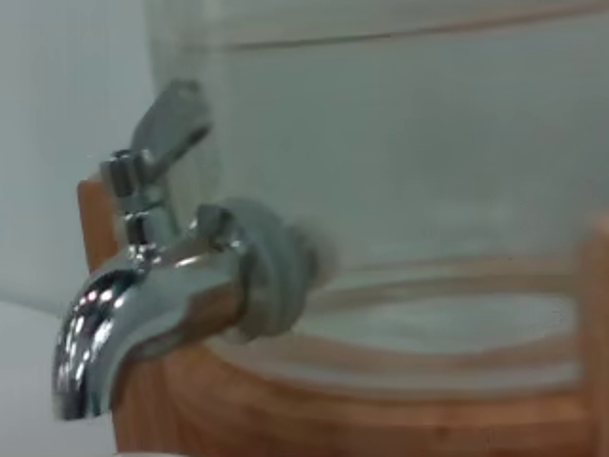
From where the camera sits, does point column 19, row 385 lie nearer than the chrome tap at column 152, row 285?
nope

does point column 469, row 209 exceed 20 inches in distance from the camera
nope

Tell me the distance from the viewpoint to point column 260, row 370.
Somewhere near 28.0 centimetres.

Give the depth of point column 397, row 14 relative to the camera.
Looks like 24.4 centimetres.

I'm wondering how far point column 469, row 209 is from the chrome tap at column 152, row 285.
Somewhere around 7.2 centimetres.

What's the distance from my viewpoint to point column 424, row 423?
It's 25.0 centimetres away.

